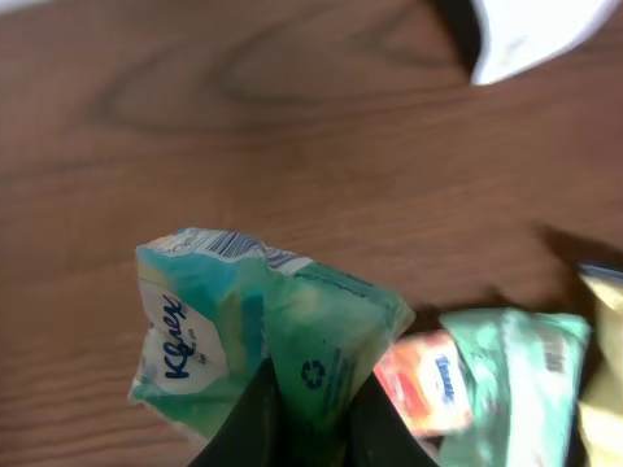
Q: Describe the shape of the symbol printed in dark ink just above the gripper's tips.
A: It is a triangular loop made of three arrows, like a recycling symbol.
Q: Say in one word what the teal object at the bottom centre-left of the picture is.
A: Packet
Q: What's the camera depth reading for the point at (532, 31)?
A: 9.2 inches.
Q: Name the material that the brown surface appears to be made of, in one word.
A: Wood
